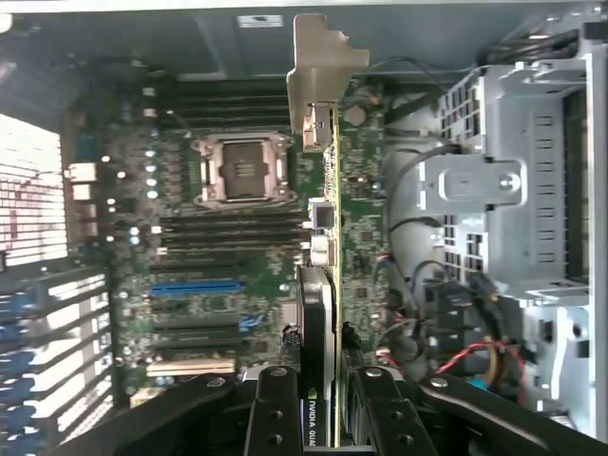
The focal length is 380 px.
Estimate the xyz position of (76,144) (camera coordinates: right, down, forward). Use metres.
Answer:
(-0.222, -0.086, 0.362)

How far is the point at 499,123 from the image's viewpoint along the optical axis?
0.997ft

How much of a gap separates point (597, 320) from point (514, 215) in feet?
0.325

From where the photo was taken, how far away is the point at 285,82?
1.230 feet

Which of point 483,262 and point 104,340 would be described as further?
point 104,340

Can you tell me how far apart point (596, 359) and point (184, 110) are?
0.396 metres

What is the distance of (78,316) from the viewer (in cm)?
32.3

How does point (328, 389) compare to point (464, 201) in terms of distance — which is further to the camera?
point (464, 201)

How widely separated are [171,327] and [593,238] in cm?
36.7

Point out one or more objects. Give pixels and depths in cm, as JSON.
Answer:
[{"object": "gpu", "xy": [315, 313], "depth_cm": 13.1}]

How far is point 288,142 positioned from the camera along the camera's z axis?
1.244 ft

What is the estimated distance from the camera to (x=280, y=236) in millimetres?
380

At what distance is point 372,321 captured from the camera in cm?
39.1

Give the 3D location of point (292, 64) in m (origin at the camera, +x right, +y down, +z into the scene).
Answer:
(-0.010, -0.157, 0.347)

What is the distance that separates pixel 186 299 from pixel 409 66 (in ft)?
1.052

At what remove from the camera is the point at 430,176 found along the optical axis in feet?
1.003

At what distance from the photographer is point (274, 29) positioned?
0.280 meters
